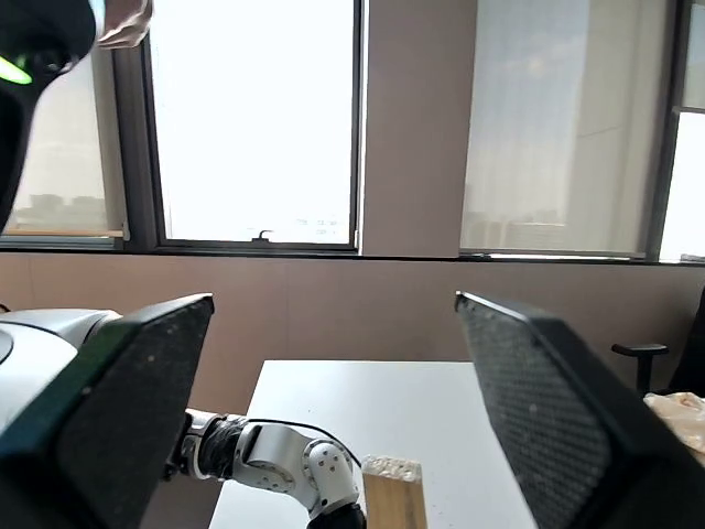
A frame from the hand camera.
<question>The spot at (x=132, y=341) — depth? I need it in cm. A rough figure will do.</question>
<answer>7 centimeters.</answer>
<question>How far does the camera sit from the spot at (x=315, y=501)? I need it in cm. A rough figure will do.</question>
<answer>35 centimeters.</answer>
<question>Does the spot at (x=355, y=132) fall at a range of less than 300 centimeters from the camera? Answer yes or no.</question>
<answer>Yes.</answer>
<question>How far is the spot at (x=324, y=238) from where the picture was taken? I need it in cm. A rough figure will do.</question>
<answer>152 centimeters.</answer>
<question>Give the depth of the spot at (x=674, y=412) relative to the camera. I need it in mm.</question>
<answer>609 millimeters.</answer>
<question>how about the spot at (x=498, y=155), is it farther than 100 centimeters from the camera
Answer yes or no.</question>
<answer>Yes.</answer>
